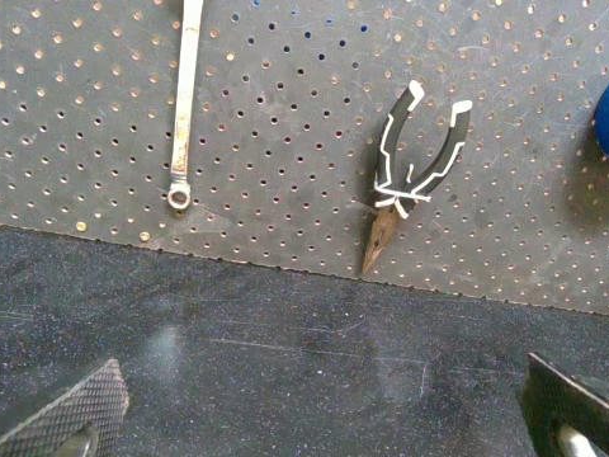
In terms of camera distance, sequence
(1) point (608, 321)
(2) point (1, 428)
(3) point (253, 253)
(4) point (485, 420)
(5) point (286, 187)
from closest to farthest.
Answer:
(2) point (1, 428) → (4) point (485, 420) → (5) point (286, 187) → (3) point (253, 253) → (1) point (608, 321)

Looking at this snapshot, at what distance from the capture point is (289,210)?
1.165 feet

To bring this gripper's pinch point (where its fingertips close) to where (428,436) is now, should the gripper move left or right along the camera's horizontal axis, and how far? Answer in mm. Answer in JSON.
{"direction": "right", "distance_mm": 78}

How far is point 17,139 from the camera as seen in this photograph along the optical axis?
31.6cm

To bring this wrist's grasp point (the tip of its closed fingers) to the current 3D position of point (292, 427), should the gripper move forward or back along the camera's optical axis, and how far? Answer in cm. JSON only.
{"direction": "forward", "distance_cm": 15.3}

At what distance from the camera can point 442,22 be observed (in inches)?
11.53

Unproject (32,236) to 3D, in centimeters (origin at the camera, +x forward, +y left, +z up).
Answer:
(34.5, 22.7, -0.7)

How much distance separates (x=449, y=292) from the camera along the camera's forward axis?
1.318ft

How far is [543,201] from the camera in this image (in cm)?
36.0

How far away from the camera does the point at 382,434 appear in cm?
25.6

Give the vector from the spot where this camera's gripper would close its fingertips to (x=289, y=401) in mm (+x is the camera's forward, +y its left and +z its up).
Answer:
(168, 11, -76)

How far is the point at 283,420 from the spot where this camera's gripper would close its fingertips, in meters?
0.18

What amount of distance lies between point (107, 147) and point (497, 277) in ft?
1.21

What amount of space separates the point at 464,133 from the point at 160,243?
265mm

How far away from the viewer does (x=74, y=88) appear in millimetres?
302

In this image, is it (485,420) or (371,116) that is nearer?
(485,420)

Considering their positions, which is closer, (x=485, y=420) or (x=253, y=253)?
(x=485, y=420)

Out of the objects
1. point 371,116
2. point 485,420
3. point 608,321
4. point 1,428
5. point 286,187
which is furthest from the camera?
point 608,321

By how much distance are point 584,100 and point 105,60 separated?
36.6 centimetres

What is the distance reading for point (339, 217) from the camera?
361 millimetres

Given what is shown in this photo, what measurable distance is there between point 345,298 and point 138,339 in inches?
6.66

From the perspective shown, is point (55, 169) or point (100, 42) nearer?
point (100, 42)

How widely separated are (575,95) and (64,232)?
435 millimetres

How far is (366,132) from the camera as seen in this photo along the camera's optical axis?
1.072 feet

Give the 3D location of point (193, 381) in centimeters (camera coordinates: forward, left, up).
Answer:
(26.2, 7.1, -9.8)

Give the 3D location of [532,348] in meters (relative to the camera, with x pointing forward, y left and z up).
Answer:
(0.355, -0.200, -0.105)

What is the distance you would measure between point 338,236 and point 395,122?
0.382ft
